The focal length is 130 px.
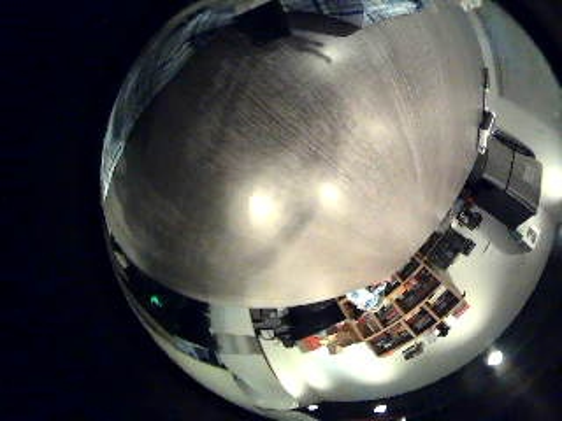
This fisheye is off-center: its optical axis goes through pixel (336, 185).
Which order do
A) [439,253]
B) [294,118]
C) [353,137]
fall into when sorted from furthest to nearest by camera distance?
[439,253] → [353,137] → [294,118]

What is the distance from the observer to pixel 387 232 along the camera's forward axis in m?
0.197

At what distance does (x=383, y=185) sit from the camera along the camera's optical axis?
13.4cm

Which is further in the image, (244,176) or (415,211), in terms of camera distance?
(415,211)

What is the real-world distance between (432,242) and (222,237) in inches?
93.94

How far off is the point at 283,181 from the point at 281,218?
3.0 cm

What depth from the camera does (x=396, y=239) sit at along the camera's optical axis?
238 mm

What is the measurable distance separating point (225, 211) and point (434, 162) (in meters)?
0.258

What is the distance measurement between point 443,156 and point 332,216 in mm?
219

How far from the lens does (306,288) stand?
167mm

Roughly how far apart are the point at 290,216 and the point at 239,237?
44 millimetres

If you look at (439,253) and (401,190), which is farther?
(439,253)

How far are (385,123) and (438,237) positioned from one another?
2.336 metres

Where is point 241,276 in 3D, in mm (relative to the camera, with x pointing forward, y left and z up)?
(98, 98, -93)

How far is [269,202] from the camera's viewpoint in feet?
0.272

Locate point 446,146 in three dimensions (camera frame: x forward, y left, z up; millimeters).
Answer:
(182, -191, 68)

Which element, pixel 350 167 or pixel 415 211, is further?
pixel 415 211

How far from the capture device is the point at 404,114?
0.105 m

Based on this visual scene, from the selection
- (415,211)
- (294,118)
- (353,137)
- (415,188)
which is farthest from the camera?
(415,211)

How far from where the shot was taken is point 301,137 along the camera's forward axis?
7.5 cm

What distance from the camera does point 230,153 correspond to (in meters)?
0.059

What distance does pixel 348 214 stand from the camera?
128 mm

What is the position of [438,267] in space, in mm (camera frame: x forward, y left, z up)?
(1335, -1395, -1136)
